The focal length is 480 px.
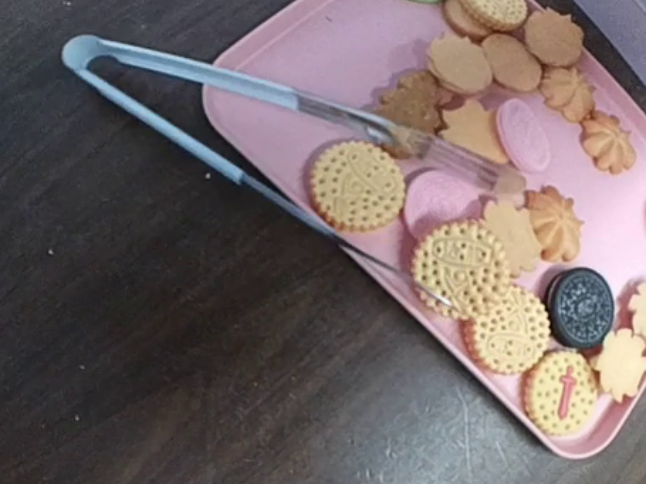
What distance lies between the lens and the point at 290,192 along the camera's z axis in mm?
236

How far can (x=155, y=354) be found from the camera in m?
0.220

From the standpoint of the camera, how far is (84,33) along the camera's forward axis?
25.2cm

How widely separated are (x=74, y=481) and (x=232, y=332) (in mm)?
116

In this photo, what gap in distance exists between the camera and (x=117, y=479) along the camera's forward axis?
0.204 meters

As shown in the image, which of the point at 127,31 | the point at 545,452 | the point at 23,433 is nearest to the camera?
the point at 23,433

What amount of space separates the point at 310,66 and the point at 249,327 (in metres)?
0.146

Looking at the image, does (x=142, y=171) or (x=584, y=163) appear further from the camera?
(x=584, y=163)

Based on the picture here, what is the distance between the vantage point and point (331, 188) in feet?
0.767

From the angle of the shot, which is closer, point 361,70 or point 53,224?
point 53,224

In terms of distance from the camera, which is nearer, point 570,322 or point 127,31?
point 570,322

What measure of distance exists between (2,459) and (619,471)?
36.0 cm

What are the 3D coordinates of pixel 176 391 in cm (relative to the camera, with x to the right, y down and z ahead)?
(-7.2, 7.1, 21.7)

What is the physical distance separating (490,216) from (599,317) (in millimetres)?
86

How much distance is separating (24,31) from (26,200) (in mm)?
118

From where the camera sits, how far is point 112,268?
0.741 ft

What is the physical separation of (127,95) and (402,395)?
0.219m

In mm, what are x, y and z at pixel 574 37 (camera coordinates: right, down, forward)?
(161, -138, 265)

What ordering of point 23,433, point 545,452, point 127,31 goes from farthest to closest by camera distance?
1. point 127,31
2. point 545,452
3. point 23,433

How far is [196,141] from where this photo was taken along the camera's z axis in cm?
24.2

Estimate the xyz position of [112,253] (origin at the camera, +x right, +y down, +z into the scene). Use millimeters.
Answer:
(-107, 4, 228)

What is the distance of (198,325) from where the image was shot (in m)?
0.225

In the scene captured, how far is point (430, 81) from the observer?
9.93 inches
